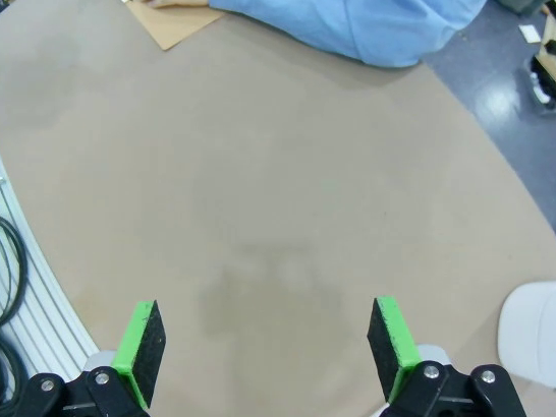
What's the depth to point (34, 91) in inches? Digits only.
18.7
What depth would a depth sensor at the camera report for the white bucket seen at (551, 333) in inches? Digits only.
12.2
The white bucket seen at (551, 333) to point (142, 98), how far in inches? Digits only.
23.2
From the camera's point of view, is point (547, 380) or point (142, 98) farther away?
point (142, 98)
what depth is point (80, 177) at
(in inches) Digits only.
17.7
Any idea how far point (547, 380) is from point (80, 177) in inches? Digits only.
25.3
